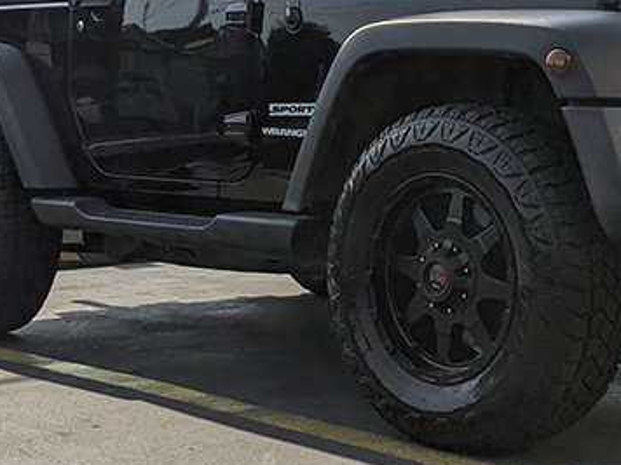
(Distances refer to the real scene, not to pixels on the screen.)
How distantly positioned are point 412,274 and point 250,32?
1.14m

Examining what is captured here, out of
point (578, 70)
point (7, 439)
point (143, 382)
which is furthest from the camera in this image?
point (143, 382)

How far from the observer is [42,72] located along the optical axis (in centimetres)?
589

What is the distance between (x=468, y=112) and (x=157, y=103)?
5.13 ft

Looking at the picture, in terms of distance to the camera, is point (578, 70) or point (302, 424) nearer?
point (578, 70)

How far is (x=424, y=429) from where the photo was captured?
4.15 metres

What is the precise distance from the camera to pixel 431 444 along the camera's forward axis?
419cm

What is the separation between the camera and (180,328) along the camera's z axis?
663cm

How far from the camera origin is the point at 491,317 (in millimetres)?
4111

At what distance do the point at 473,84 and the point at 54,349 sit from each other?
246 cm

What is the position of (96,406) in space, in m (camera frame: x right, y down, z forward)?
(-0.68, 0.55, 4.98)

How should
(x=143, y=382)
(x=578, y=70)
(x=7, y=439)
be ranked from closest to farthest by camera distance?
(x=578, y=70) < (x=7, y=439) < (x=143, y=382)

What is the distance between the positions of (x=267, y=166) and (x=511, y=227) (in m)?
1.23

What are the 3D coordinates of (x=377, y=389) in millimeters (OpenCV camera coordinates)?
(189, 437, 4267)

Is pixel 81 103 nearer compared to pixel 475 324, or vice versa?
pixel 475 324

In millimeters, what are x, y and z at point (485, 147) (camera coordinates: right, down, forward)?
(461, -224, 3959)

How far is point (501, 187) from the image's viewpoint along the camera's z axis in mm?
3915

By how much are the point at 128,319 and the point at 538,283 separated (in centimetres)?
337

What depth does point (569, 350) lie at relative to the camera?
3798 mm

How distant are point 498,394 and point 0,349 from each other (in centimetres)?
273

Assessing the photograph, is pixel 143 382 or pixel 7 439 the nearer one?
pixel 7 439

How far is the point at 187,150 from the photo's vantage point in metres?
5.22

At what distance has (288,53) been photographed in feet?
15.7
